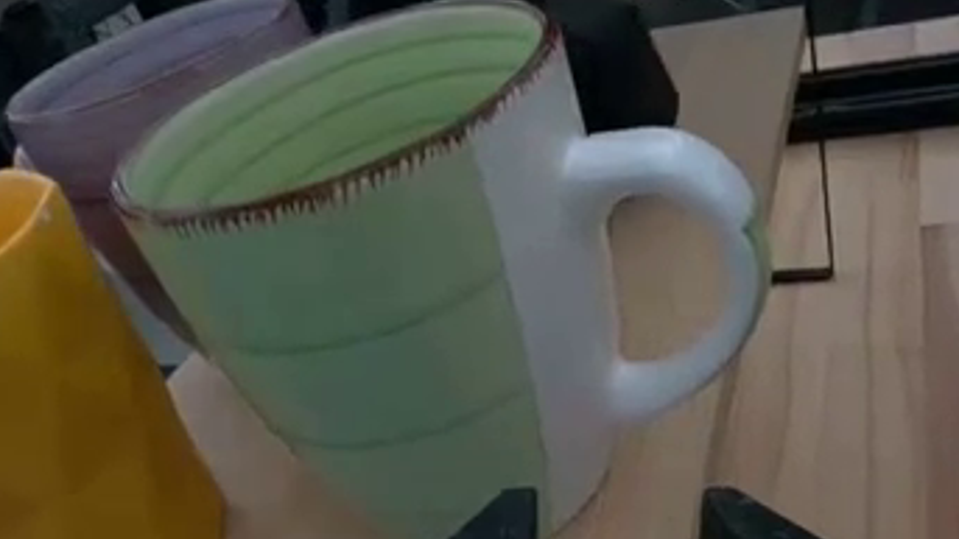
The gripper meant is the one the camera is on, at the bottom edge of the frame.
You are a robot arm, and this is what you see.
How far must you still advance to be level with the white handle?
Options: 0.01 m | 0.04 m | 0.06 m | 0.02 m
0.06 m
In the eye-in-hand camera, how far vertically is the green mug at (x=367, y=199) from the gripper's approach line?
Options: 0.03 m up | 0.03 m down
0.03 m up
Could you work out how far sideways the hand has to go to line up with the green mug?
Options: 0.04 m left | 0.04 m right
0.04 m left
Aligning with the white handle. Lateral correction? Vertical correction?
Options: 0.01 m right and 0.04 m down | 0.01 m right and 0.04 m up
0.01 m right and 0.04 m up
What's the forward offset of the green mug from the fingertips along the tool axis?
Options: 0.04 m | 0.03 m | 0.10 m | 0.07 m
0.04 m
